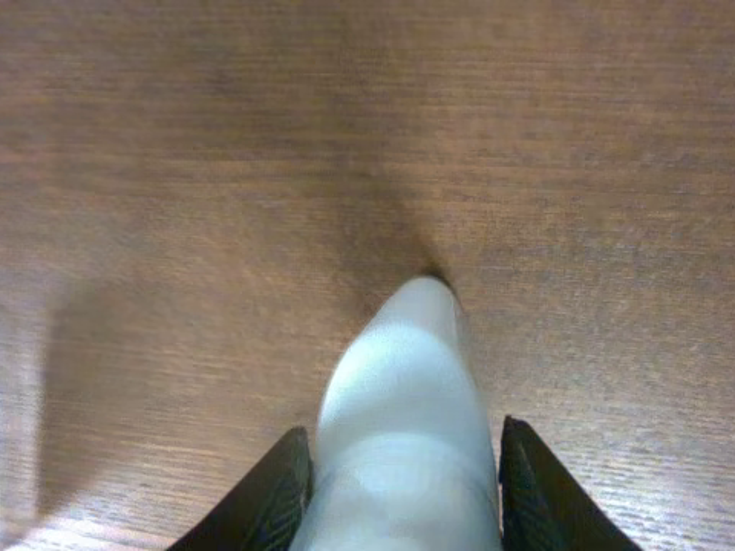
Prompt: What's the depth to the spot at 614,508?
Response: About 6.7 inches.

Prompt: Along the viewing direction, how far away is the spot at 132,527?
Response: Close to 8.0 inches.

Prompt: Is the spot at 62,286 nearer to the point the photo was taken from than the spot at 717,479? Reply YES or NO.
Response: NO.

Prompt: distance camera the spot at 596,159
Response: Around 6.3 inches.

